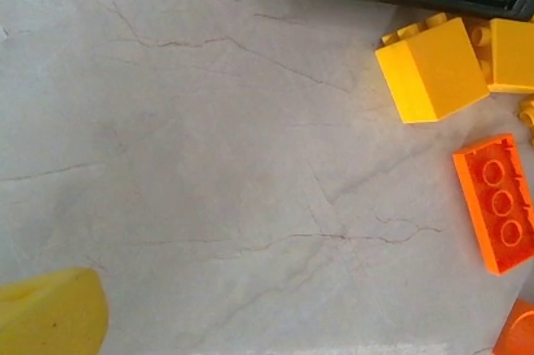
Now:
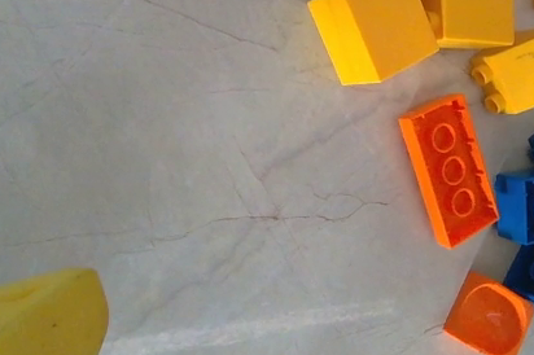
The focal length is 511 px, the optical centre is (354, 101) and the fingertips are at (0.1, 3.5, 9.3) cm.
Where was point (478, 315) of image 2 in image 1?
[525, 340]
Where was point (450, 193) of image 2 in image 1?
[499, 224]
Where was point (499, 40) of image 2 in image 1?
out of view
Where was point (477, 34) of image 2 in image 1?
[524, 80]
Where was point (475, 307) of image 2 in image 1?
[522, 333]
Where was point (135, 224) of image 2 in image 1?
[227, 235]
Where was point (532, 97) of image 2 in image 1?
out of view
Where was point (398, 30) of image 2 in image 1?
[453, 76]
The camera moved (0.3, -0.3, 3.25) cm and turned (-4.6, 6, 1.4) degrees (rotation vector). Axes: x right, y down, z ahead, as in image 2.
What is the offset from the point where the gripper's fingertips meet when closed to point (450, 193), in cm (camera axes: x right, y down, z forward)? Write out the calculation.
In image 1: (499, 224)
Lens distortion: small
Without the rotation = (499, 224) rotated by (4.6, -6, -1.4) degrees = (443, 176)
Disparity in y = 176 - 193 = -17 px
Pixels from centre = 176 - 101 = 75 px
Depth = (focal length * move down - pixels from centre * move ahead) / disparity = (511 * (-0.3) - 75 * 3.25) / (-17) = (-153.3 - 243.75) / (-17) = -397.05 / (-17) = 23.4 cm
Right of the camera = (x - centre x) * depth / focal length = (450 - 354) * 23.4 / 511 = 4.4 cm
Down from the camera = (y - centre y) * depth / focal length = (193 - 101) * 23.4 / 511 = 4.2 cm
From the fingertips = (right, down, depth) - fingertips = (4.4, 4.2, 23.4) - (0.1, 3.5, 9.3) = (4.3, 0.7, 14.1) cm
If I closed now, would that point be between the fingertips? no
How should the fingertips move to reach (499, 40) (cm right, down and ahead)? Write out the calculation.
In image 1: out of view, so can't triangulate
Estimated depth ≈ 21.9 cm
Right of the camera = (x - centre x) * depth / focal length = (499 - 354) * 21.9 / 511 = 6.2 cm
Down from the camera = (y - centre y) * depth / focal length = (40 - 101) * 21.9 / 511 = -2.6 cm
From the fingertips = (right, down, depth) - fingertips = (6.2, -2.6, 21.9) - (0.1, 3.5, 9.3) = (6.1, -6.1, 12.6) cm
If I closed now, would that point be between the fingertips? no
